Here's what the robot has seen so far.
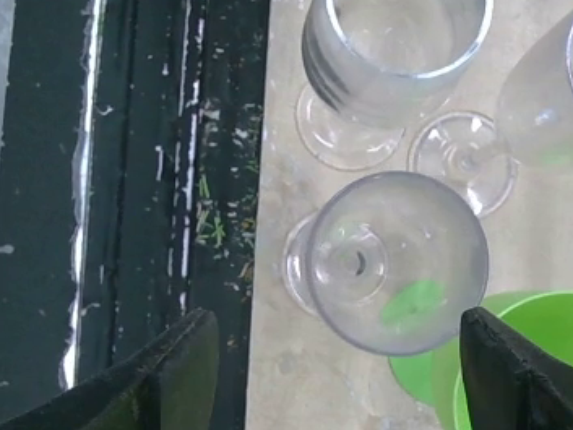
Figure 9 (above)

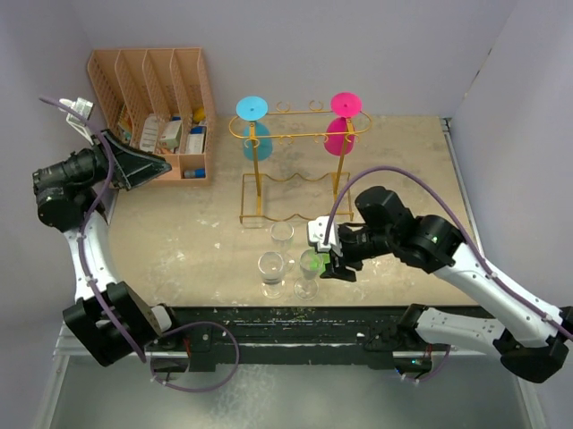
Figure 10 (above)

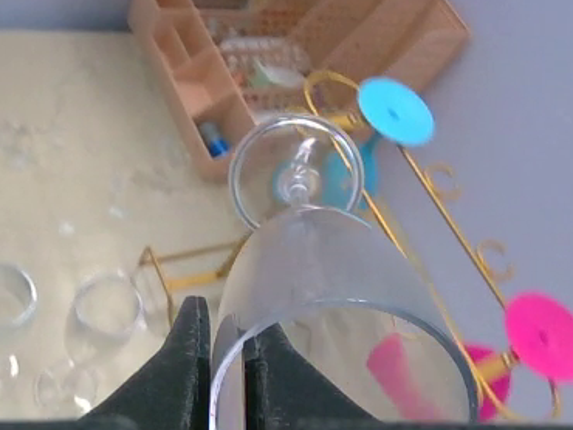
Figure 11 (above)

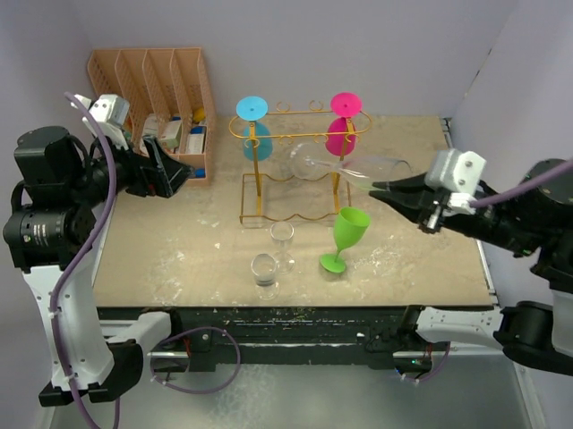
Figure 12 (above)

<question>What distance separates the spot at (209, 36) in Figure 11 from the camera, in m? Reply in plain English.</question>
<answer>About 0.90 meters from the camera.</answer>
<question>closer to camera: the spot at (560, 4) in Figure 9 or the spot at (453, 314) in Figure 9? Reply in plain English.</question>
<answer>the spot at (453, 314) in Figure 9</answer>
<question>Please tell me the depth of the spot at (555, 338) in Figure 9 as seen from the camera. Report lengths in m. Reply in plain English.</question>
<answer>About 0.26 meters from the camera.</answer>
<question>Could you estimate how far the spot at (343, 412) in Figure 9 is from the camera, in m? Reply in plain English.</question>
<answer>About 0.38 meters from the camera.</answer>
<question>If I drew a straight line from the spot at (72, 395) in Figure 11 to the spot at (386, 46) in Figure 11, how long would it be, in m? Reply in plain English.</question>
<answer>My estimate is 0.66 meters.</answer>
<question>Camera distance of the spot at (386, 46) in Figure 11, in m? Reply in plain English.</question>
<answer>Approximately 0.94 meters.</answer>
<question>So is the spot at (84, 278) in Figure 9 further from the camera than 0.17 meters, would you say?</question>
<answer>yep</answer>
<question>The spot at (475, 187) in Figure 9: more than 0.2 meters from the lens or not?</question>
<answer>yep</answer>
